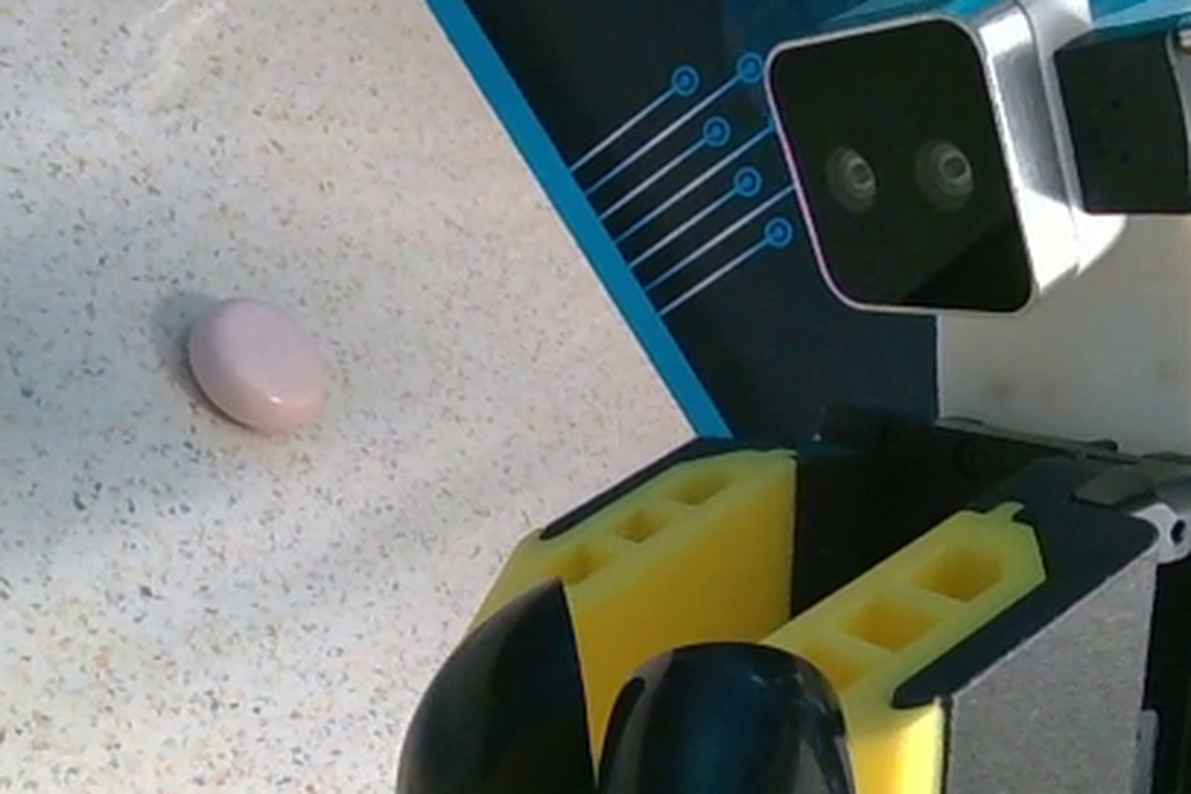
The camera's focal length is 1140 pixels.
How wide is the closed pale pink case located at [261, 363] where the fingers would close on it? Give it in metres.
Around 0.049m across.
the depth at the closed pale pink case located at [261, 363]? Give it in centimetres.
Approximately 38.4cm.
